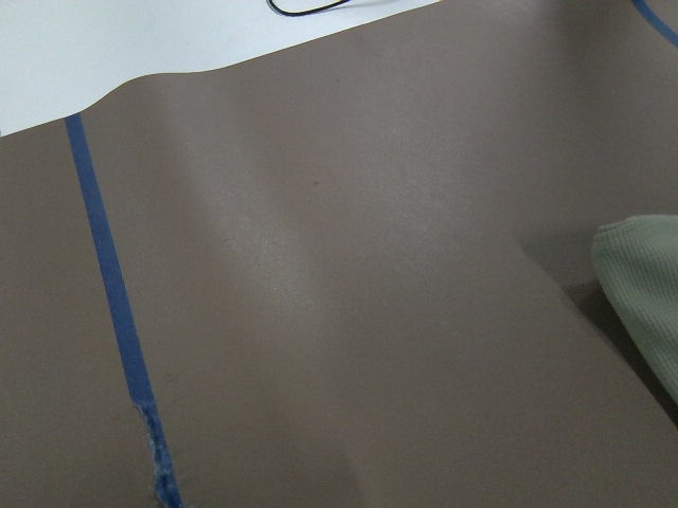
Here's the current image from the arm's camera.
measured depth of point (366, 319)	247 millimetres.
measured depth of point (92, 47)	507 millimetres.
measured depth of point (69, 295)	256 millimetres.
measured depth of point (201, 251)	267 millimetres.
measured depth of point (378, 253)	265 millimetres.
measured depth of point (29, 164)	299 millimetres.
